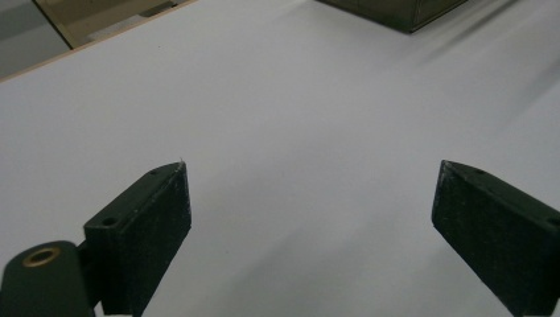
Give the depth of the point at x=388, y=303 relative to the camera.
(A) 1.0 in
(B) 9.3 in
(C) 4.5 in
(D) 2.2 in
(C) 4.5 in

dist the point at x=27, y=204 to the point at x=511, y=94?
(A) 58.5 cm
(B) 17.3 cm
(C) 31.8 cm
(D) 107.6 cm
(C) 31.8 cm

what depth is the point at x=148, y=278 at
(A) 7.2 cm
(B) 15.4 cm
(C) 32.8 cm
(A) 7.2 cm

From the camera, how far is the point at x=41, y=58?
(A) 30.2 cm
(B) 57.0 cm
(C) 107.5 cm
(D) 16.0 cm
(C) 107.5 cm

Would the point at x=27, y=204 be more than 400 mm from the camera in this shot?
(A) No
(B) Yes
(A) No

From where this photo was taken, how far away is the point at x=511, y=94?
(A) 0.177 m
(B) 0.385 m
(A) 0.177 m

